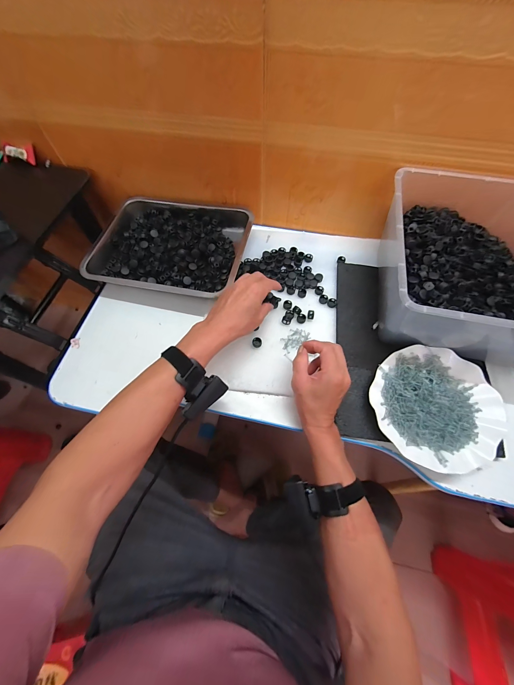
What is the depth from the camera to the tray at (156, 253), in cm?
56.6
